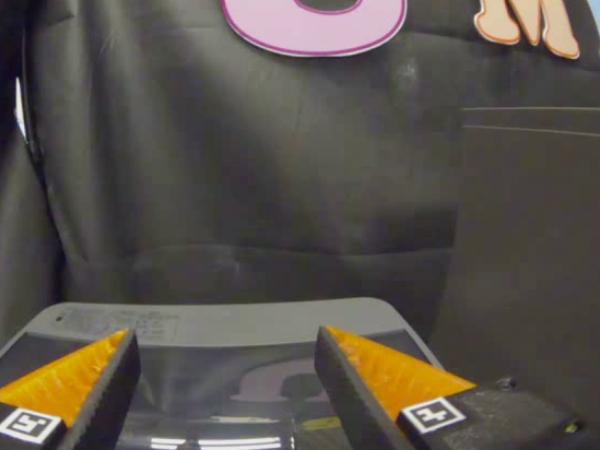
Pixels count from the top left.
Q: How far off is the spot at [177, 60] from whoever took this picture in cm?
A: 34.5 cm
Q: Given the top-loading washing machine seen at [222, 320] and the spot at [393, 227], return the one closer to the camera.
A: the top-loading washing machine seen at [222, 320]
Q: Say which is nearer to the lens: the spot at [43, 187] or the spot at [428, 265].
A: the spot at [43, 187]
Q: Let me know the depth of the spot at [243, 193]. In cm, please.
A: 41.2 cm
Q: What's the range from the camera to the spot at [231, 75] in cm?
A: 35.9 cm
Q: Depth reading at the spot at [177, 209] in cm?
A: 40.7 cm
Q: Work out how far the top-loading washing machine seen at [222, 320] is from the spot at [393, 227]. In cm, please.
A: 24.8 cm
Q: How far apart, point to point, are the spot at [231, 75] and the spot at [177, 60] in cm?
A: 6.6 cm
